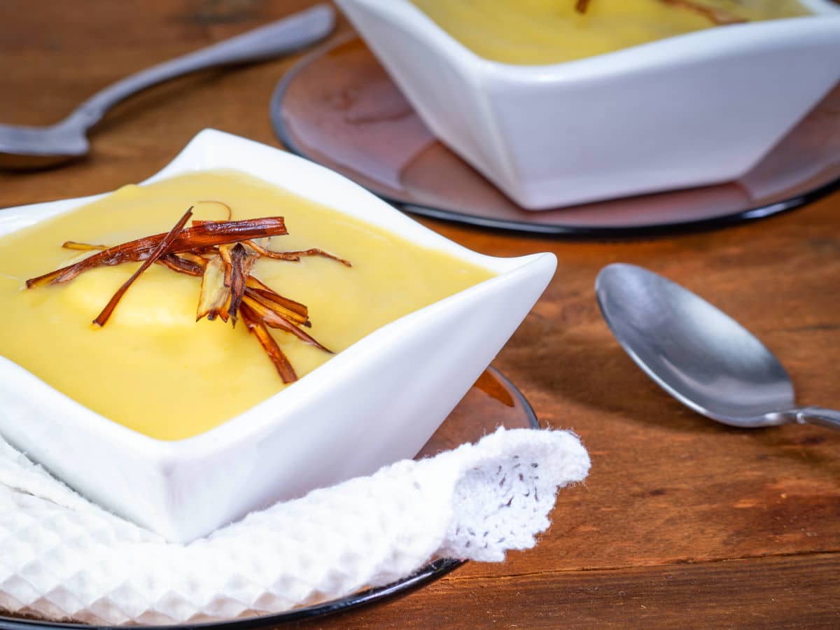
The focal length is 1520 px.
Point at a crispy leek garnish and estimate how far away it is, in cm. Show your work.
Location: (215, 271)
Edges: (66, 241), (348, 266)
Span in the image = √((348 - 66)² + (266 - 241)²) = 283 px
Real span ≈ 6.8 cm
Distance = focal length · real span / span in the image = 1520 · 6.8 / 283 = 36.5 cm
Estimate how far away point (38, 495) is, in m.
0.346
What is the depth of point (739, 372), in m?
0.443
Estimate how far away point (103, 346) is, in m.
0.348
